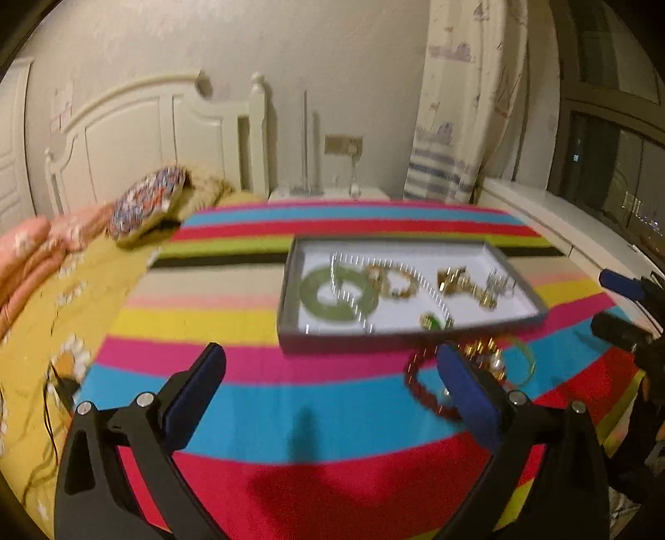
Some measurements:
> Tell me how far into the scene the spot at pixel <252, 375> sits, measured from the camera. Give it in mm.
~198 millimeters
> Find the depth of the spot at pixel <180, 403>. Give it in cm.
~6.6 centimeters
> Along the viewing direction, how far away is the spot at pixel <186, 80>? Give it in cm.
~76.4 centimeters
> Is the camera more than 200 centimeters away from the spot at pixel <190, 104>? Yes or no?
No
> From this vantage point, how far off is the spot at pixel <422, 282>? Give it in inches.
~12.1 inches
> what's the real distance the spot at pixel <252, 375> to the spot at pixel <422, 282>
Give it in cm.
~22.3 centimeters
